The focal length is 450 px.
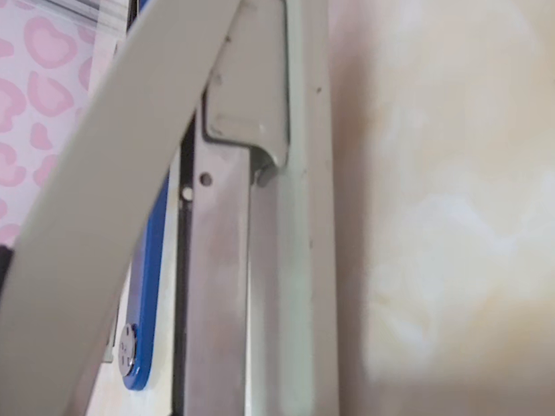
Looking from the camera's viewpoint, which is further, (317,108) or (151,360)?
(151,360)

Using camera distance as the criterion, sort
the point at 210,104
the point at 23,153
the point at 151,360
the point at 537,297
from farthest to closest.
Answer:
the point at 23,153 → the point at 151,360 → the point at 210,104 → the point at 537,297

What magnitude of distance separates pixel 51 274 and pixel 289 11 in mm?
83

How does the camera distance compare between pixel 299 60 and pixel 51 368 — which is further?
pixel 299 60

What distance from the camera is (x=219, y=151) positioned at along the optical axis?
0.357 feet

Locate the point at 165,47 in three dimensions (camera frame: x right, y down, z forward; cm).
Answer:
(-2.4, -3.2, 10.3)

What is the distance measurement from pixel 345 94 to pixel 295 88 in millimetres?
25

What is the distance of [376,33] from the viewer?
13.0 cm

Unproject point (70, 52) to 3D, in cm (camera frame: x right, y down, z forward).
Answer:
(-32.4, -22.3, 75.9)

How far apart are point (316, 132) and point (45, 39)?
2.485 ft

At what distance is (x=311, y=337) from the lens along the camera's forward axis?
0.335 ft

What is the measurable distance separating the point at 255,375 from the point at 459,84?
0.266 ft

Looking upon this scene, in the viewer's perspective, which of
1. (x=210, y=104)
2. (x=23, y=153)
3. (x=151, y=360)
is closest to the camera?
(x=210, y=104)

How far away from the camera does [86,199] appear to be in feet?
0.296

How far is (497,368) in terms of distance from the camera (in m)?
0.078

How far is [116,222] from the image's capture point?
0.091m

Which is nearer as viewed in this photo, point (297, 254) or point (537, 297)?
point (537, 297)

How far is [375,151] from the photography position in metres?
0.119

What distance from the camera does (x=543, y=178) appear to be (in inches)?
3.13

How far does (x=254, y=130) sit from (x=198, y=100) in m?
0.015

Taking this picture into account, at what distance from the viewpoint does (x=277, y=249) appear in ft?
0.373

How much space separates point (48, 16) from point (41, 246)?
0.781m

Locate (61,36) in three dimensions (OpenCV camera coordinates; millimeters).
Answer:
(-335, -244, 755)
